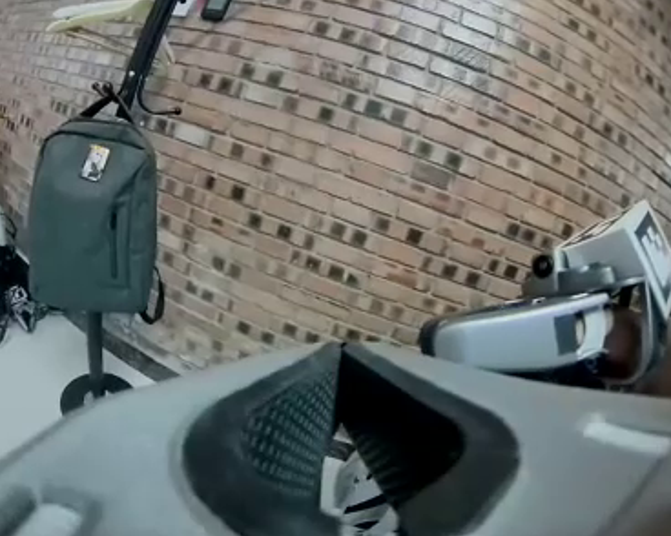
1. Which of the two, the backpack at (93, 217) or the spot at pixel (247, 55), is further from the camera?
the spot at pixel (247, 55)
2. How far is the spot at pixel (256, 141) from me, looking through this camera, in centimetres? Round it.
about 73 cm
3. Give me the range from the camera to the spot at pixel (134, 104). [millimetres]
about 511 mm
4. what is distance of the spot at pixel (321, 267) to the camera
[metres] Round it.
about 0.83 m
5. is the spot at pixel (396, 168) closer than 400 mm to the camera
no
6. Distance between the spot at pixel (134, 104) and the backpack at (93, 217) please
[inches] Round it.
about 12 in
